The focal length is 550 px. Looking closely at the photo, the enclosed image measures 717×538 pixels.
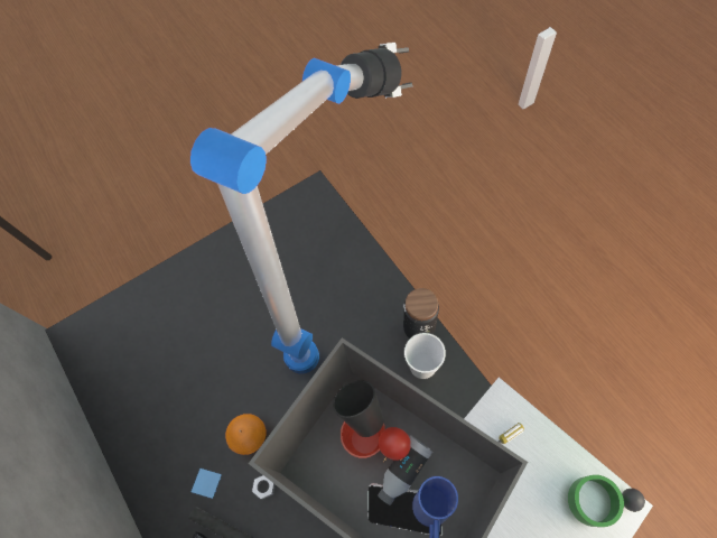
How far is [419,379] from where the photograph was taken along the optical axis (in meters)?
1.172

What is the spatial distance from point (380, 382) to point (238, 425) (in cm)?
29.1

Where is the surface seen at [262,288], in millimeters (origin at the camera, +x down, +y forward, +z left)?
(30, 858, 148)

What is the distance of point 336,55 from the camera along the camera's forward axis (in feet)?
8.400

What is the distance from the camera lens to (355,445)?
1.117 metres

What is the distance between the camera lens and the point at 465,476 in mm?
1080

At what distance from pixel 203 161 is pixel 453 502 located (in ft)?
2.290

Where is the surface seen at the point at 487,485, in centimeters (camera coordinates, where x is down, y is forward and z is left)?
(43.0, 107.0, -25.6)

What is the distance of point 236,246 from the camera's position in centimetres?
133.8

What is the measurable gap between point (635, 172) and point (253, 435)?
189.2 cm

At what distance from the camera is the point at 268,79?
2524 millimetres

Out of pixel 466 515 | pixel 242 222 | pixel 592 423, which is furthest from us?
pixel 592 423

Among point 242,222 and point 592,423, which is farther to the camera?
point 592,423

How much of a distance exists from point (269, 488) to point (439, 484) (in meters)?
0.344

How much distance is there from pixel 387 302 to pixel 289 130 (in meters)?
0.601

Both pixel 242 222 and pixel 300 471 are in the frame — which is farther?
pixel 300 471

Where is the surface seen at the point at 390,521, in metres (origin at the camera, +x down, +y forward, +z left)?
(0.479, 1.034, -0.061)

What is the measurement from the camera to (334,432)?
1.136 meters

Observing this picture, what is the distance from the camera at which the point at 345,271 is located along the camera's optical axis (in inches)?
50.80

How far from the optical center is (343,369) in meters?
1.103

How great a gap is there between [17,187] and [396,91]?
1.980m

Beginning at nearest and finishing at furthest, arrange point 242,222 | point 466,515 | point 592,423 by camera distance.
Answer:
point 242,222, point 466,515, point 592,423
